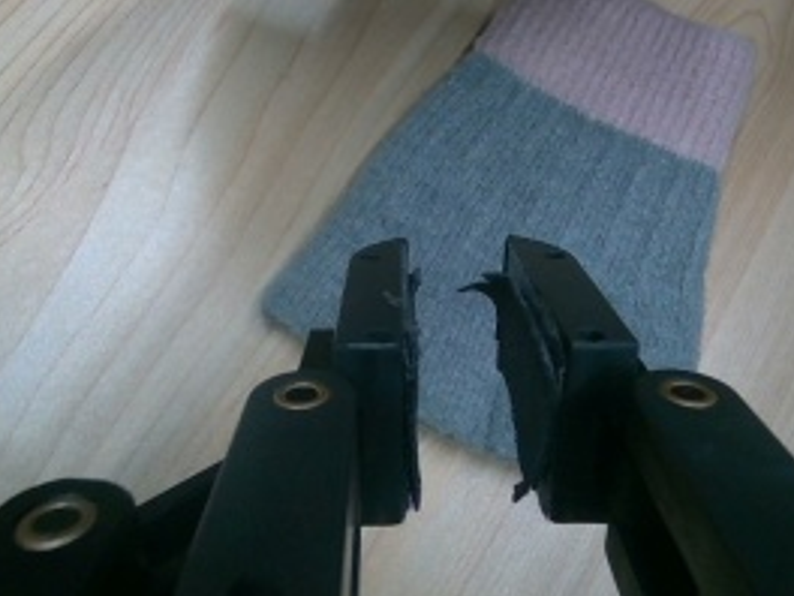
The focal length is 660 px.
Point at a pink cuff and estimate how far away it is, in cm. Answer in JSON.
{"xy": [621, 67], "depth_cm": 21.5}
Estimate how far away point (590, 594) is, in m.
0.17
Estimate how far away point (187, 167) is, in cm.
18.5
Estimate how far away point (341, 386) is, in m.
0.08
